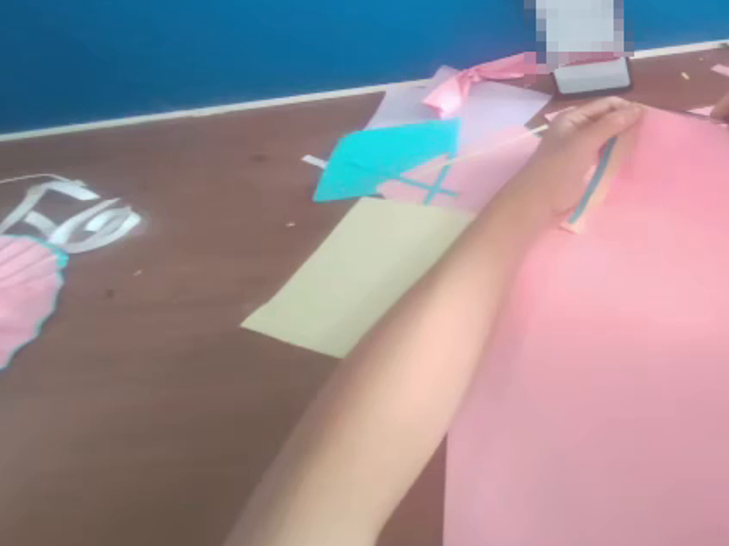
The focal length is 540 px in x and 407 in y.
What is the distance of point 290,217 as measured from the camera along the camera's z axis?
545mm

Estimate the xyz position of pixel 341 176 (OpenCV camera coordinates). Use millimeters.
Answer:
(-27, -113, 541)

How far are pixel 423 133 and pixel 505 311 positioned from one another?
25.7cm

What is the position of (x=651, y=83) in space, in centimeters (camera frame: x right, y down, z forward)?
(24.5, -21.8, 42.7)

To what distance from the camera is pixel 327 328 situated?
0.45 m

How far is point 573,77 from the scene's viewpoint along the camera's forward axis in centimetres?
45.1

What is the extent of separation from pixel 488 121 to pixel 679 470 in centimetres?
38.6

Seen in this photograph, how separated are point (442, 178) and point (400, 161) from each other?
5.6 cm

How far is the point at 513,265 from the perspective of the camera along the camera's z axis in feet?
1.31

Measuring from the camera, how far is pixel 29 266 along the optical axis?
25.06 inches

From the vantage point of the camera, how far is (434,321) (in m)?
0.36

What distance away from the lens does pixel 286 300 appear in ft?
1.61

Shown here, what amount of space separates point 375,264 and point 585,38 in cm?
32.2

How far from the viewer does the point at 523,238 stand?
393 mm

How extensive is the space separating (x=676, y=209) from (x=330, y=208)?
0.30 meters

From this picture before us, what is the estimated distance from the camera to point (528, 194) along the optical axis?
0.38 m

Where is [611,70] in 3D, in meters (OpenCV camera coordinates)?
(0.203, -0.232, 0.427)
